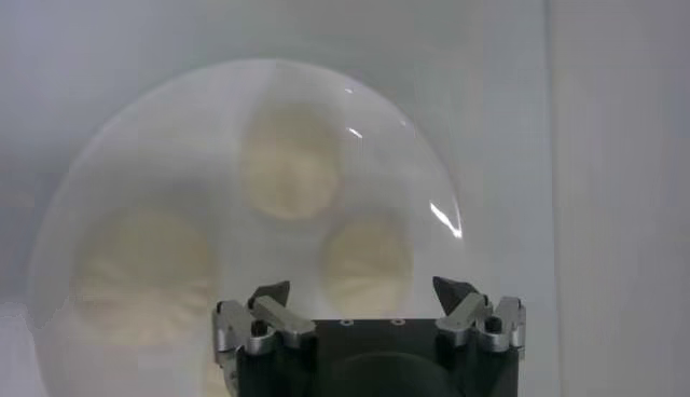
- Determine whether the surface at x=461, y=197 is located at a distance greater than 20 cm from the camera. True or false?
- true
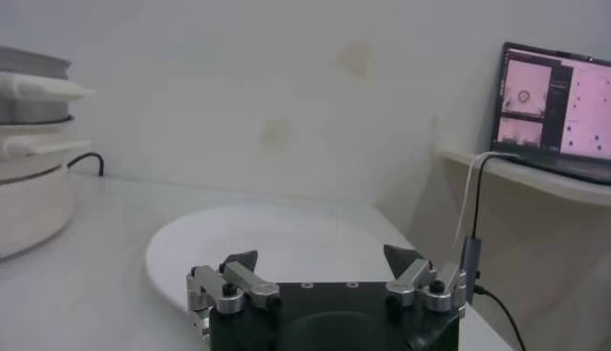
- Determine whether the surface at x=420, y=133 is located at a distance greater than 40 cm from the camera. True or false?
- true
